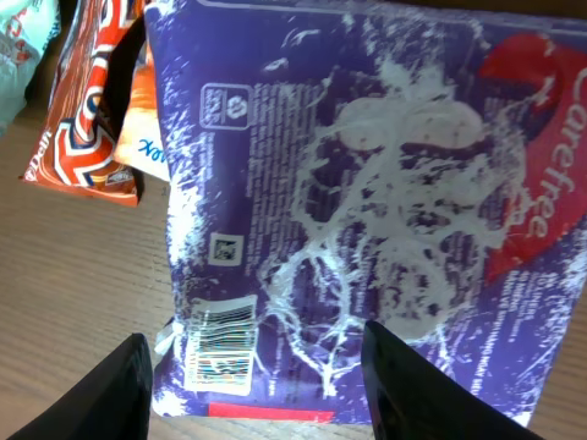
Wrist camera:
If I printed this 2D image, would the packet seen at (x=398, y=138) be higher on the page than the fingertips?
yes
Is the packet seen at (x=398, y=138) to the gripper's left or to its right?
right
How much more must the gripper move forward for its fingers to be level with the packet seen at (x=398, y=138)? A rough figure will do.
about 2cm
